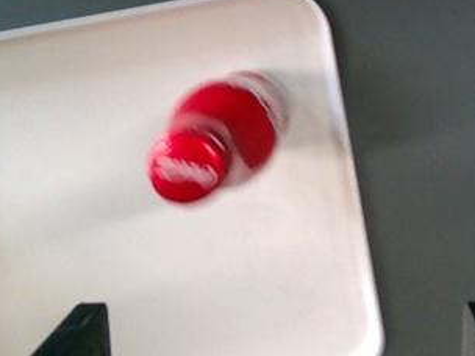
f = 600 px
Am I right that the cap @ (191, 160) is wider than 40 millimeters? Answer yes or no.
no
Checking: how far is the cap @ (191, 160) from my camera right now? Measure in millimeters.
209 millimeters
